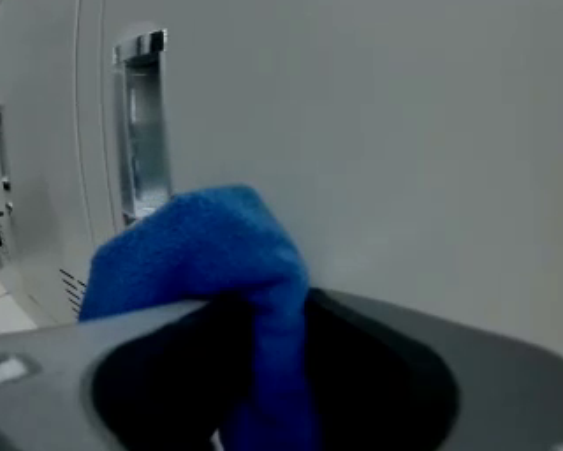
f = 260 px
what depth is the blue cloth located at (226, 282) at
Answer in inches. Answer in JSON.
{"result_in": 3.6}
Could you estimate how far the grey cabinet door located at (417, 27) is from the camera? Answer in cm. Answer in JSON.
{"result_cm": 6.6}
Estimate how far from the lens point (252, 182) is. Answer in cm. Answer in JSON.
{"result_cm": 11.1}
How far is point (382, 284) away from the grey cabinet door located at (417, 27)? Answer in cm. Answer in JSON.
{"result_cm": 9.7}
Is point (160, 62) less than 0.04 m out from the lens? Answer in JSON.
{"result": false}
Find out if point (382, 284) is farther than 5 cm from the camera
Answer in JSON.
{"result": true}
